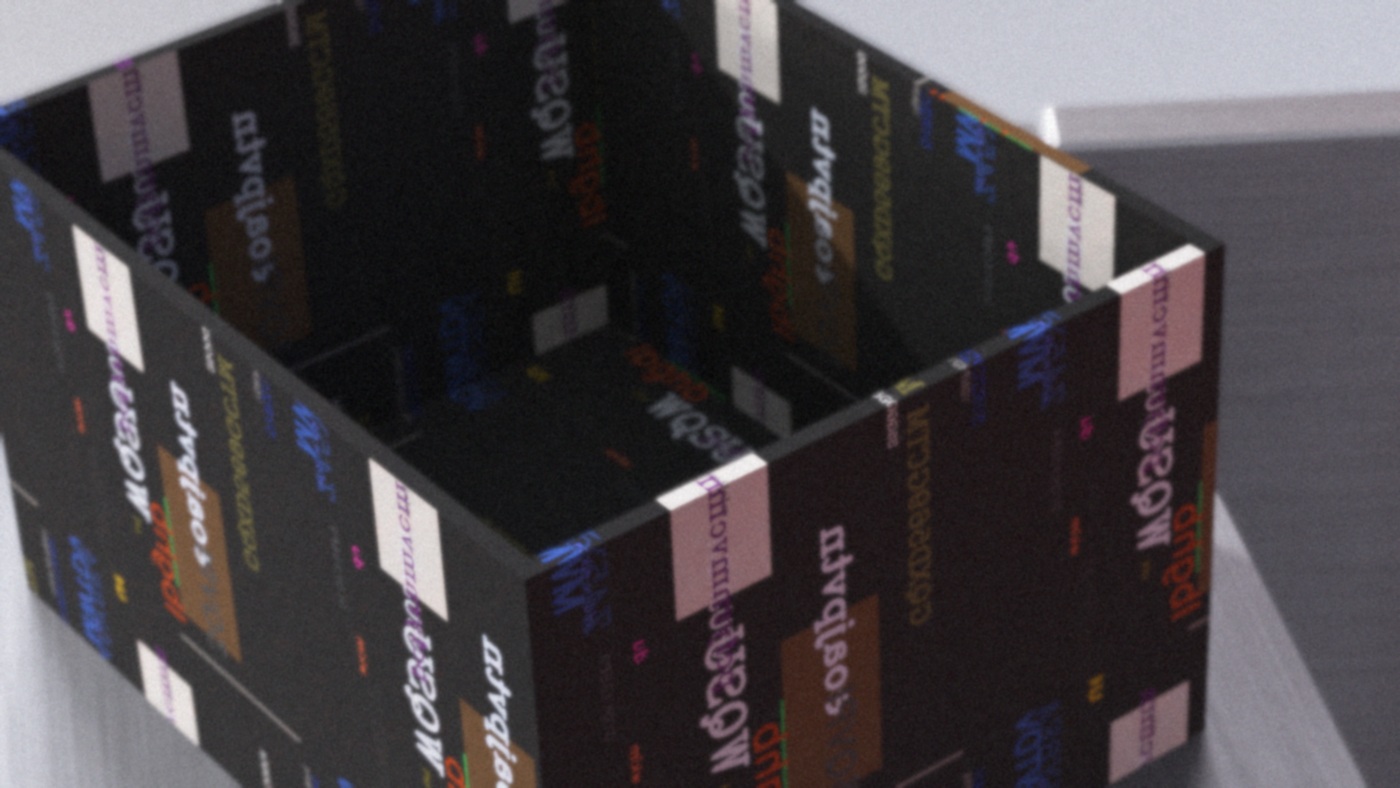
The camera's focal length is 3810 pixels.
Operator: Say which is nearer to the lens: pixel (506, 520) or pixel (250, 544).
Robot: Pixel (250, 544).
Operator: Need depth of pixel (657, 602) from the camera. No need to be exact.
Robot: 17 inches.
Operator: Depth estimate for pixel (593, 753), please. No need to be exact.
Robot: 17 inches.
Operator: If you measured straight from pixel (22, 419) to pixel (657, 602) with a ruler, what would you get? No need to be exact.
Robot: 5 inches.
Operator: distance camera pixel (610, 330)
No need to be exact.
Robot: 23 inches.
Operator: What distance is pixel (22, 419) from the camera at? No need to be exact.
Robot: 20 inches.
